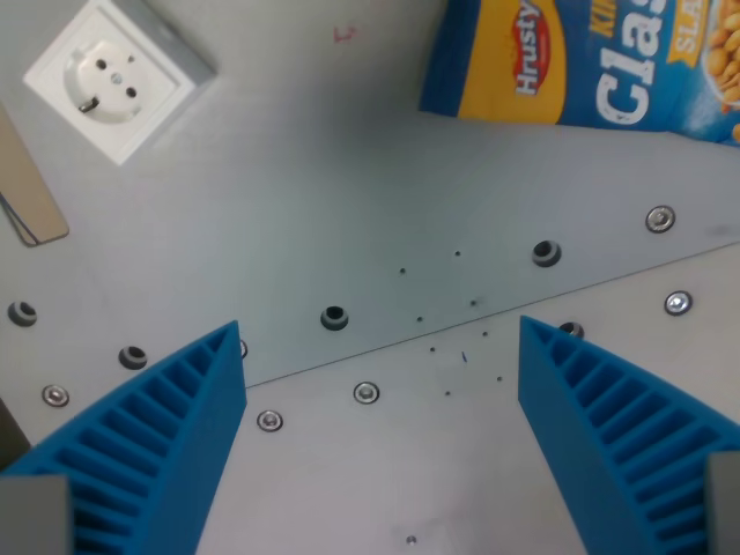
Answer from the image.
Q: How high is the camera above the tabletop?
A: It's 40.8 cm up.
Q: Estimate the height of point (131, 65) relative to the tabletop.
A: Its height is 4.0 cm.
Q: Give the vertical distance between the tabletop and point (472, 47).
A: It's 3.3 cm up.
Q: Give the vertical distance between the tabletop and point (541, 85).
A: Its height is 3.2 cm.
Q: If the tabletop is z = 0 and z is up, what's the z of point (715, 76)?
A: Its height is 2.6 cm.
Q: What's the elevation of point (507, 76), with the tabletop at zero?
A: It's 3.2 cm up.
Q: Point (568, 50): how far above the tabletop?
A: Its height is 3.1 cm.
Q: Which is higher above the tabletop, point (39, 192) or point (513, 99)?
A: Point (513, 99) is higher.
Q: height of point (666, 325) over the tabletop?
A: Its height is 0.0 cm.
